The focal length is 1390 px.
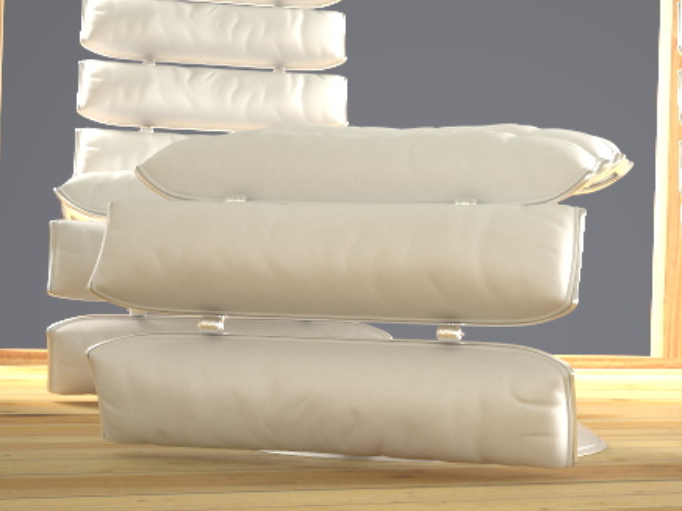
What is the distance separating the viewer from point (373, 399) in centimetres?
150

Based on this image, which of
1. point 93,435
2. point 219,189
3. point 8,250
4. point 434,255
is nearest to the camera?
point 434,255

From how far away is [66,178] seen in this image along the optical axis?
3.39 meters

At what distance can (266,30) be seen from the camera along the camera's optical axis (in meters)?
3.04

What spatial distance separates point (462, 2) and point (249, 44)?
0.87 m

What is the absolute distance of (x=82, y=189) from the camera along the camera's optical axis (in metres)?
2.36

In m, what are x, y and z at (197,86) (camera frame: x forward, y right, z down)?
(2.96, -0.30, -0.36)

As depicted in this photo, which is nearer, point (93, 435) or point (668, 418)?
point (93, 435)

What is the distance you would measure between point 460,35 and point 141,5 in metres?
1.01

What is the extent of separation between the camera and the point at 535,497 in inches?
53.7

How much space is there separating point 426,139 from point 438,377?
1.02ft

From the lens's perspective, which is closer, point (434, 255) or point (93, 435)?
point (434, 255)

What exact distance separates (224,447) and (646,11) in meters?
2.65

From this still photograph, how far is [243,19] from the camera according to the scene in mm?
3036

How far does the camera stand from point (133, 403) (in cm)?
159

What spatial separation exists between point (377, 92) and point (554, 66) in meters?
0.52

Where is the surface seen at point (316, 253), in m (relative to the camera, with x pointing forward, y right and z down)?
(1.53, -0.03, 0.00)

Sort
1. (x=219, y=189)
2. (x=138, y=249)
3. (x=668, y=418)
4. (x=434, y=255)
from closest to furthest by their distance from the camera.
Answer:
1. (x=434, y=255)
2. (x=138, y=249)
3. (x=219, y=189)
4. (x=668, y=418)

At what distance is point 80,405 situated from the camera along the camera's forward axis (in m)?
2.28

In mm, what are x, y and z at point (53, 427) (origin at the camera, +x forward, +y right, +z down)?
(1936, -392, 236)

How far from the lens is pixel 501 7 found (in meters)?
3.74

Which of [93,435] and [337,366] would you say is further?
[93,435]

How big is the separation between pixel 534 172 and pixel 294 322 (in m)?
0.88
